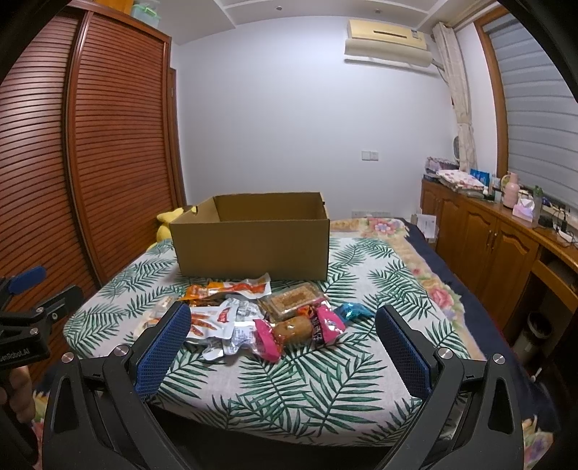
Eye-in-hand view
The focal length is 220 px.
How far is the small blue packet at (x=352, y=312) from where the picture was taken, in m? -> 0.30 meters
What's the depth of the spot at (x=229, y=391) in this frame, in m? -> 0.21 meters
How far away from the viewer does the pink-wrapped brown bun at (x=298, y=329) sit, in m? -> 0.27 meters
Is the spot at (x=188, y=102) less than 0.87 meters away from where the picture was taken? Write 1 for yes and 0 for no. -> 0
